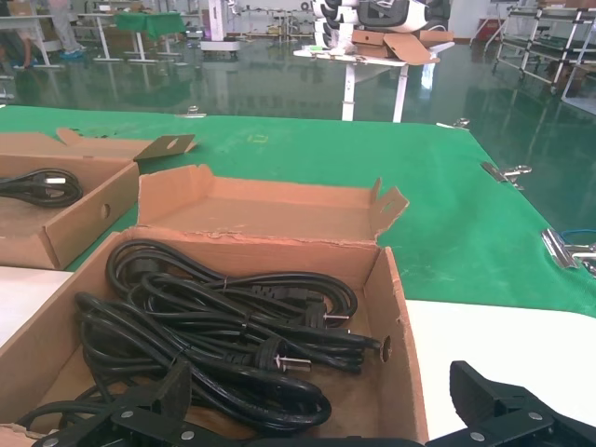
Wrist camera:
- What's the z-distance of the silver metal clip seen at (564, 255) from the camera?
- Approximately 39.3 cm.
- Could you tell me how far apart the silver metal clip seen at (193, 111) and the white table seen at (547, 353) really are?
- Approximately 81.1 cm.
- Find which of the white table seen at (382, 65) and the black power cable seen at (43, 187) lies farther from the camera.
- The white table.
